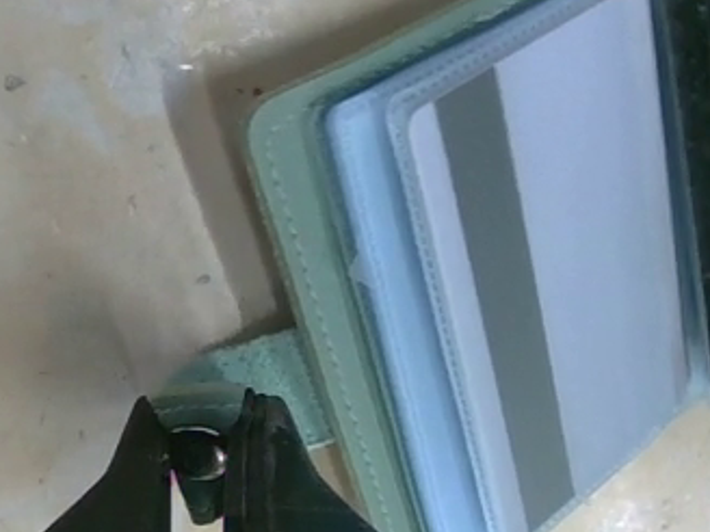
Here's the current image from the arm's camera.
Along the camera's viewing axis, the spot at (x=24, y=318) is 13.8 cm out.
Along the camera's viewing axis, the spot at (x=232, y=230) is 15.0 cm out.
Along the camera's viewing axis, the spot at (x=37, y=507) is 15.0 cm out.
Along the camera's viewing axis, the spot at (x=628, y=154) is 16.6 cm out.
Along the camera's viewing axis, the spot at (x=204, y=407) is 15.4 cm out.
Along the camera's viewing axis, the spot at (x=7, y=156) is 13.0 cm out.
The photo places the spot at (x=98, y=81) at a depth of 13.3 cm.
The direct distance between the spot at (x=628, y=154) and the spot at (x=232, y=230) works out to 6.8 cm.
